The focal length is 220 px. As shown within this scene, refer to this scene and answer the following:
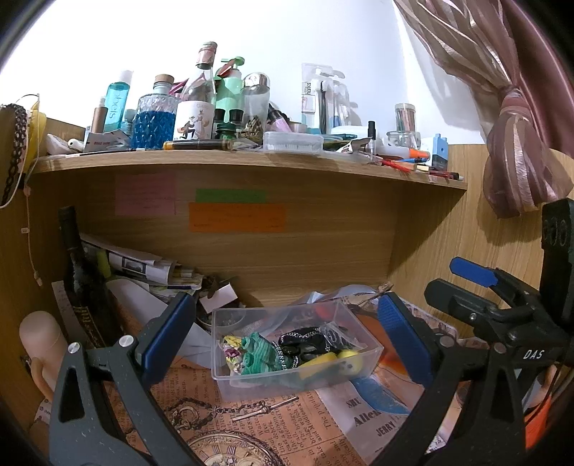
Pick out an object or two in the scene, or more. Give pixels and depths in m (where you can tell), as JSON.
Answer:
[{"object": "desk", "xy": [273, 427]}, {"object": "yellow soft toy", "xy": [341, 360], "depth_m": 0.266}, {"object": "dark bottle", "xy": [77, 265]}, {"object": "clear plastic bin", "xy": [370, 353]}]

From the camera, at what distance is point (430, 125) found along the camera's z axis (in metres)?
0.436

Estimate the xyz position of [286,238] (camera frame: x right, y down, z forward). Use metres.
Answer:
(0.001, 0.015, 0.486)

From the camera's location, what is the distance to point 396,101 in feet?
1.587

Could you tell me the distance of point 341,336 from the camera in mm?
323

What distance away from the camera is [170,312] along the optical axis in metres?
0.081

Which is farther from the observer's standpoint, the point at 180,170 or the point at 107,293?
the point at 180,170

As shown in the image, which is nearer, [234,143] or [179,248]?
[234,143]

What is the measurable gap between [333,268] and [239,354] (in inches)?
12.88

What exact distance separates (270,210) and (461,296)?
398mm

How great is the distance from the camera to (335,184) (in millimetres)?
481

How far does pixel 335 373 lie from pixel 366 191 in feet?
1.330

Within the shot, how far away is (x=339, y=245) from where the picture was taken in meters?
0.524

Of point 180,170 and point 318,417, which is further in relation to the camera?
point 180,170

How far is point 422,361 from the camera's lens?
6.0 centimetres

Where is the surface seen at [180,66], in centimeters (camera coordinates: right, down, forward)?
(-23.6, -36.9, 34.5)

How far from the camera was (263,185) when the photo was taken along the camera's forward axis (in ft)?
1.450

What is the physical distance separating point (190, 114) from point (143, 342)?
0.245 m
